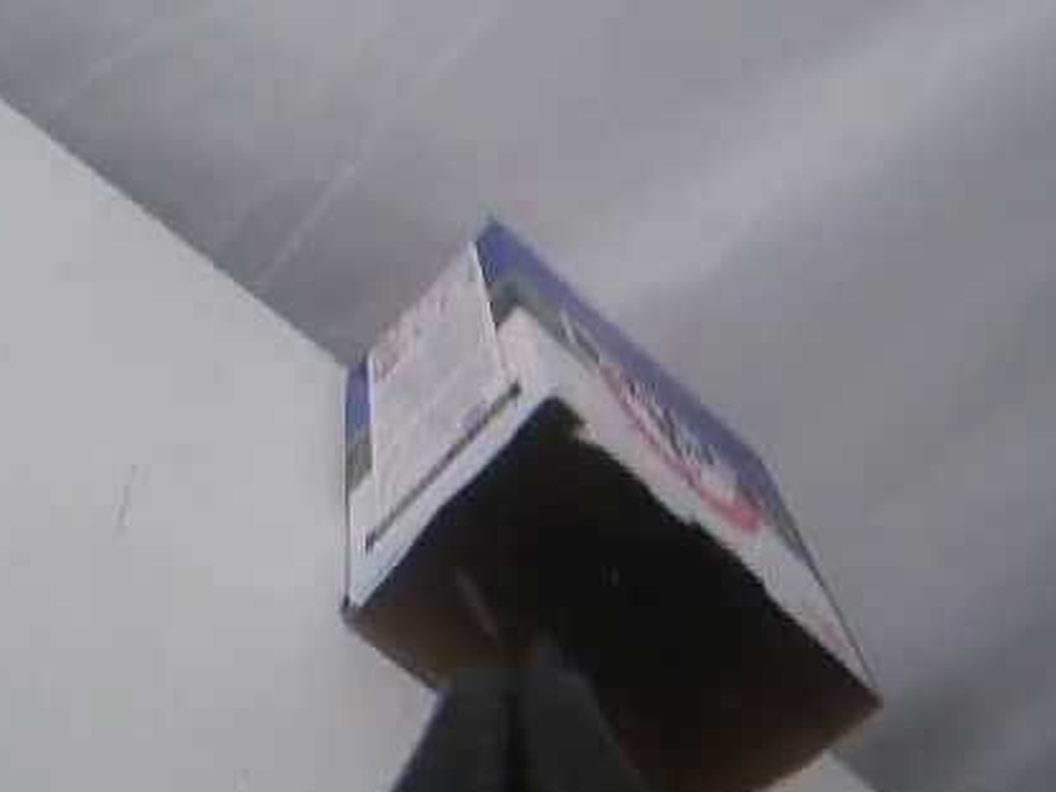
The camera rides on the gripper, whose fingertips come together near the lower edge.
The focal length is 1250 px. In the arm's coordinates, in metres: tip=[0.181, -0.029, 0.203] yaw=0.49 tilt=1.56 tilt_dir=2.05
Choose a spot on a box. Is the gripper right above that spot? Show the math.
Box: pixel (577, 534)
Spot straight below the gripper: below the picture
Offset right in the picture: about 0.147 m
Offset up in the picture: about 0.388 m
Picture right, in the arm's axes = (cos(yaw), sin(yaw)) = (cos(0.49), sin(0.49)) = (0.882, 0.471)
Picture up, in the arm's axes = (-sin(yaw), cos(yaw)) = (-0.471, 0.882)
Move = offset right * picture right + offset up * picture up = 0.147 * (0.882, 0.471) + 0.388 * (-0.471, 0.882) = (-0.053, 0.411) m
New position = tip + move = (0.181, -0.029) + (-0.053, 0.411) = (0.128, 0.382) m
Length of the move = sqrt((-0.053)^2 + 0.411^2) = 0.414 m
Lined up (within 0.02 m)? 0.414 >= 0.02, so no
